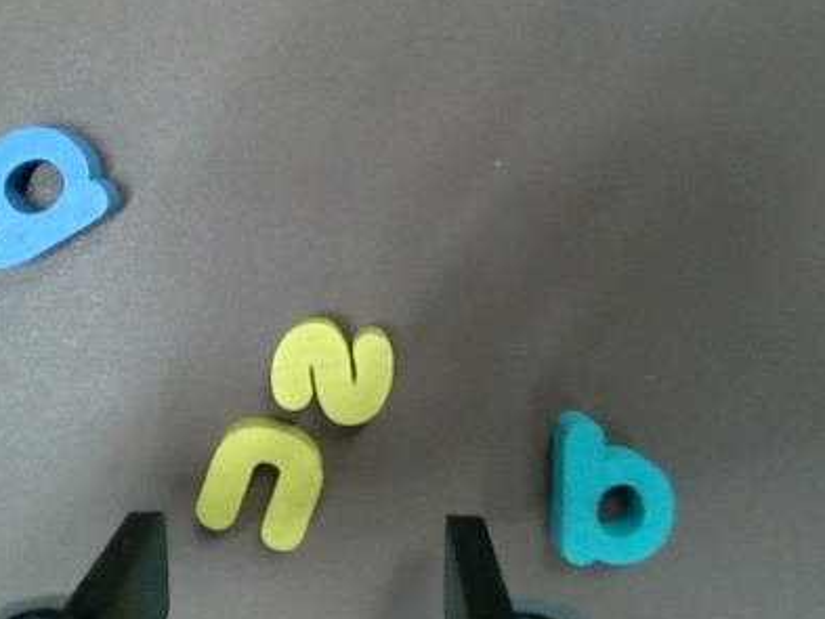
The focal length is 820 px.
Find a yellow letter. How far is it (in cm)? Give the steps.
Position in the image: (255, 441)
Endpoints: (209, 463), (317, 499)
Apparent size = sqrt((317 - 209)^2 + (499 - 463)^2) = 114 px
Actual size: about 2.4 cm
Distance = focal length * actual size / apparent size = 820 * 2.4 / 114 = 17.3 cm
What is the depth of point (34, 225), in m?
0.162
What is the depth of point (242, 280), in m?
0.173
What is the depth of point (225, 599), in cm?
17.9
